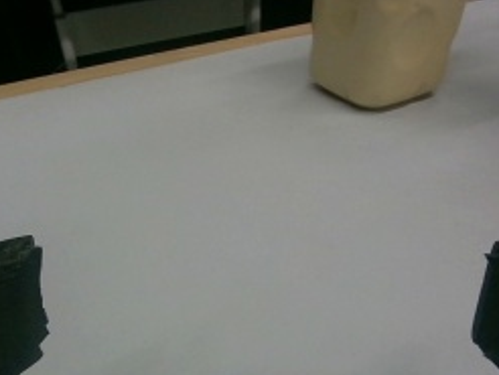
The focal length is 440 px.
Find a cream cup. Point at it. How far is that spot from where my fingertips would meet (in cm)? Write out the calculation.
Where the fingertips would meet: at (254, 268), depth ≈ 11.4 cm
Cream cup: at (386, 47), depth ≈ 29.0 cm
Ahead = object depth − fingertip depth = 29.0 − 11.4 = 17.6 cm
Right of the fingertips ≈ 10.3 cm
Down from the fingertips ≈ -13.5 cm
Total distance = √(ahead² + right² + down²) = √(17.6² + 10.3² + (-13.5)²) = 24.5 cm
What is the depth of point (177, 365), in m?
0.170
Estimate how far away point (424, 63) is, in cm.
31.2
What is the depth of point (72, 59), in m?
1.580
